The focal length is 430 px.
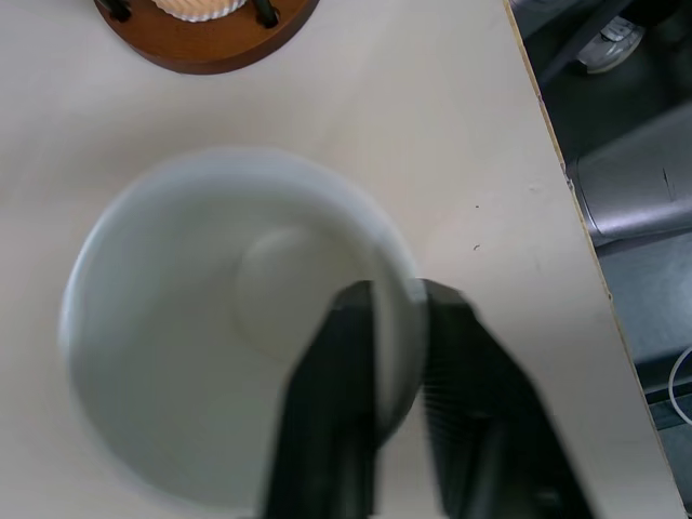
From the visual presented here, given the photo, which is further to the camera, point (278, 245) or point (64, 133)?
point (64, 133)

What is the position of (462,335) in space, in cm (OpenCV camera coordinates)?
(2.0, 1.2, 7.2)

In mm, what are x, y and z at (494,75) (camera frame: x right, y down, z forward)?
(62, -79, 177)

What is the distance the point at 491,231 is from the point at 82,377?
148 mm

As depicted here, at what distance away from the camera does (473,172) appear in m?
0.176

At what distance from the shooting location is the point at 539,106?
17.4 centimetres

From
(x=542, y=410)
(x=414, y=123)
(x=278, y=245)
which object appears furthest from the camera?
(x=414, y=123)

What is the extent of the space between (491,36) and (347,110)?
6.8 centimetres

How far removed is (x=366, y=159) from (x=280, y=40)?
6.4 centimetres

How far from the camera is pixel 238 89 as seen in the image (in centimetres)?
18.8

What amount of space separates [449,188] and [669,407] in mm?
925

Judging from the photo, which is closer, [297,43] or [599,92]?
[297,43]

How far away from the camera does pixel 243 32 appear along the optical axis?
17.8 centimetres

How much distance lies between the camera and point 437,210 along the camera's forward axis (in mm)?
176

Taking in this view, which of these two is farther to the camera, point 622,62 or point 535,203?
point 622,62

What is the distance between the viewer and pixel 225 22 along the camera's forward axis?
0.180 m

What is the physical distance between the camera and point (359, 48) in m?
0.183

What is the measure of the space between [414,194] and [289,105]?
0.067 m

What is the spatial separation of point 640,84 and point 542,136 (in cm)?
91.6

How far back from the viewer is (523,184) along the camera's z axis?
0.173 metres

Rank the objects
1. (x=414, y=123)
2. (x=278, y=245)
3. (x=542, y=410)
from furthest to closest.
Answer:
(x=414, y=123) > (x=278, y=245) > (x=542, y=410)

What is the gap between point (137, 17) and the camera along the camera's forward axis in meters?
0.183

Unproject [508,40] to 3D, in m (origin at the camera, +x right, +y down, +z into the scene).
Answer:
(0.068, -0.093, 0.177)
